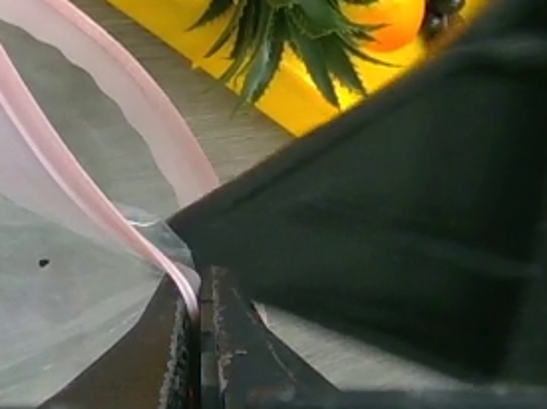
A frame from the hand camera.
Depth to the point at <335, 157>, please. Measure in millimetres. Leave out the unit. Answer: 154
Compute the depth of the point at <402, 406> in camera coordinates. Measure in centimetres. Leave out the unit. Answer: 3
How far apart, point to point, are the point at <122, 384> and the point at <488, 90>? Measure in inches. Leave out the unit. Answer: 3
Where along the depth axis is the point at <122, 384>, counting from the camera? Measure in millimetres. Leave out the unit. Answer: 90
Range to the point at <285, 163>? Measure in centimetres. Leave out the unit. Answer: 16
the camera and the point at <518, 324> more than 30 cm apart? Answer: no
